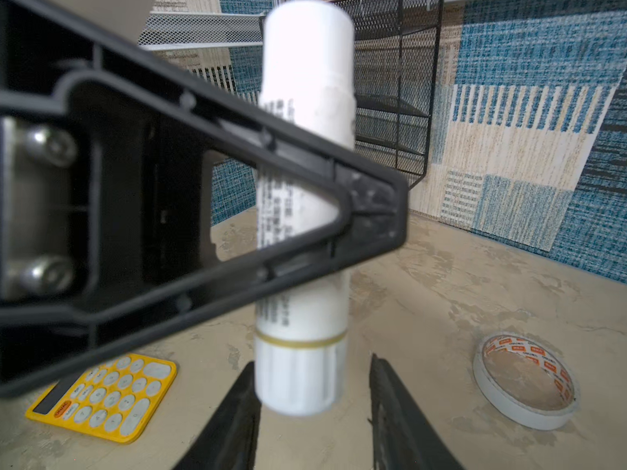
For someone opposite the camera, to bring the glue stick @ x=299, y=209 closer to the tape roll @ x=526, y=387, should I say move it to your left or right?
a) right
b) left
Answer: b)
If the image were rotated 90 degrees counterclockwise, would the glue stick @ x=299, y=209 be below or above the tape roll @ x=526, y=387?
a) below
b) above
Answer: a)
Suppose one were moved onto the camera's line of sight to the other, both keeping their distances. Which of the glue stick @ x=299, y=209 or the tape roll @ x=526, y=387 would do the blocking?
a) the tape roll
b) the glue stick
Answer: b)
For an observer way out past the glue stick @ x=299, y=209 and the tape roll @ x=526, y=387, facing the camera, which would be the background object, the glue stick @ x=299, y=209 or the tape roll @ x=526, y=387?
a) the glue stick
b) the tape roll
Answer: a)
